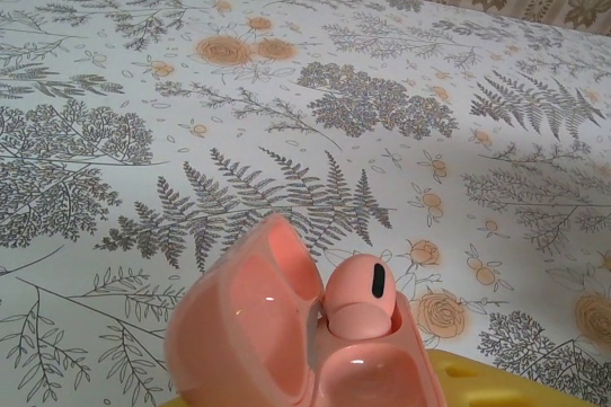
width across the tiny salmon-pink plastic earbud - 0.015 metres
